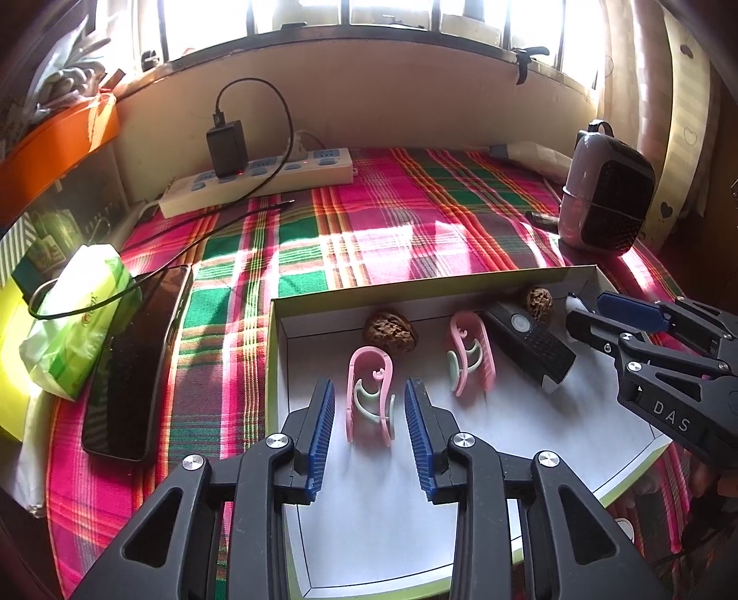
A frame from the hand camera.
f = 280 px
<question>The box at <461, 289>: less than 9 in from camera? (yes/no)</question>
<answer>yes</answer>
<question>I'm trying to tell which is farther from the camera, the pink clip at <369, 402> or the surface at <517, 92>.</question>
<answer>the surface at <517, 92></answer>
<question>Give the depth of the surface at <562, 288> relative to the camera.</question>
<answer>183 mm</answer>
